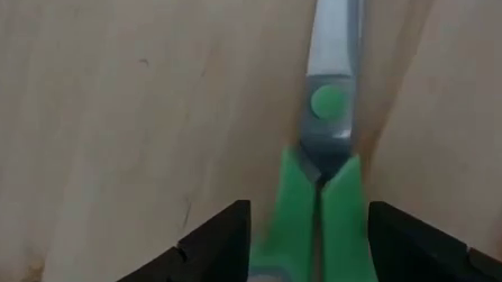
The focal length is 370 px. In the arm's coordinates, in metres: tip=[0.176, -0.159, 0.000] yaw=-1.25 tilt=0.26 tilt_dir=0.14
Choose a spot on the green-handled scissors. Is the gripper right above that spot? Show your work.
Green-handled scissors: at (319, 187)
Going straight down, the gripper lands at: (311, 214)
Gap right in the picture ≈ 0.003 m
Gap up in the picture ≈ 0.009 m
Picture right, in the arm's axes = (cos(yaw), sin(yaw)) = (cos(-1.25), sin(-1.25)) = (0.315, -0.949)
Picture up, in the arm's axes = (-sin(yaw), cos(yaw)) = (0.949, 0.315)
Move = gap right × picture right + gap up × picture up = 0.003 × (0.315, -0.949) + 0.009 × (0.949, 0.315) = (0.009, 0.000) m
Goal = tip + move = (0.176, -0.159) + (0.009, 0.000) = (0.185, -0.159) m
Length of the move = √(0.009² + 0.000²) = 0.009 m
Lined up (within 0.02 m)? 0.009 < 0.02, so yes
